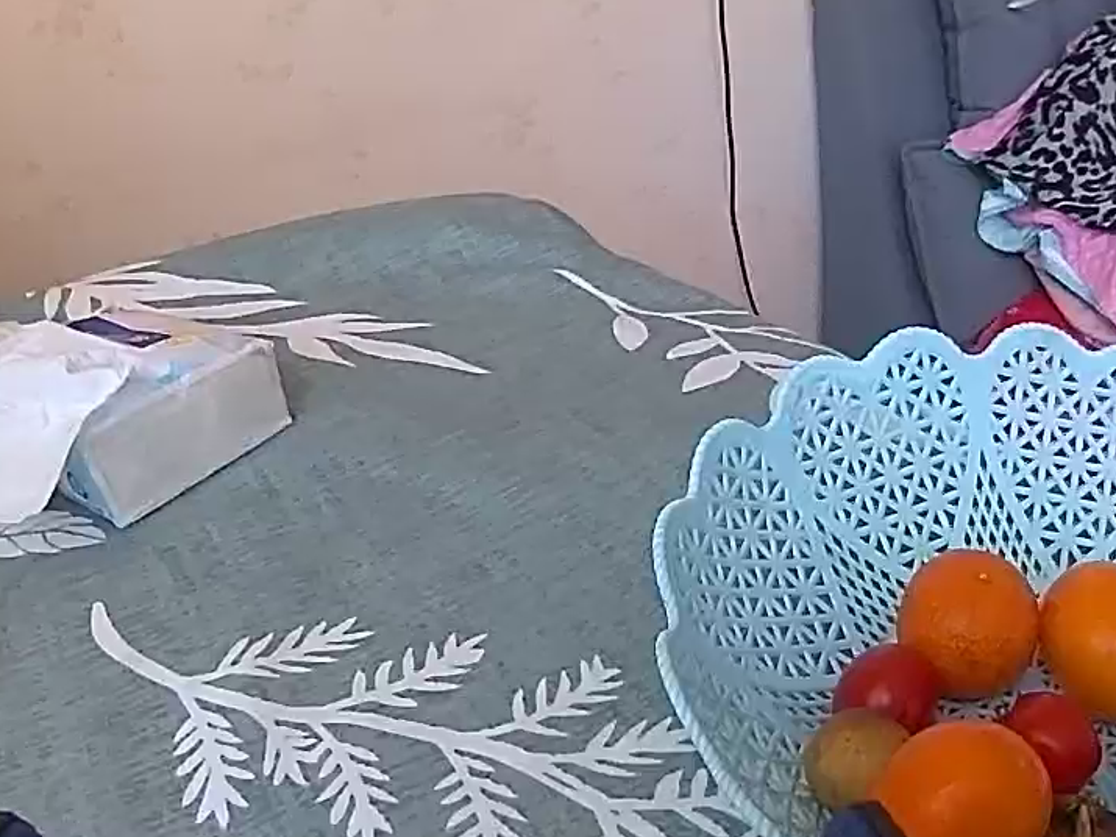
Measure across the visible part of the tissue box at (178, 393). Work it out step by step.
Actual size ≈ 6.4 cm
Edge pixels: (172, 498), (183, 334)
Size in pixels = √((183 - 172)² + (498 - 334)²) = 164 px
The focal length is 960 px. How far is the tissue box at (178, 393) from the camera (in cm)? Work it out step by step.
Distance = focal length × actual size / size in pixels = 960 × 6.4 / 164 = 37.5 cm
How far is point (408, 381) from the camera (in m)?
0.42
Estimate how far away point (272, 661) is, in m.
0.28
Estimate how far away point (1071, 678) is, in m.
0.20
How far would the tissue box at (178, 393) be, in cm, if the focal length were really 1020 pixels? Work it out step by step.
Distance = focal length × actual size / size in pixels = 1020 × 6.4 / 164 = 39.8 cm
